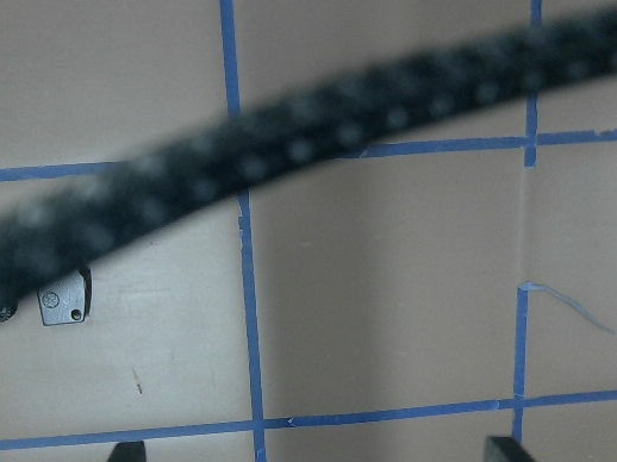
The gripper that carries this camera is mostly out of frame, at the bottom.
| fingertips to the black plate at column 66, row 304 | 0.352 meters. |
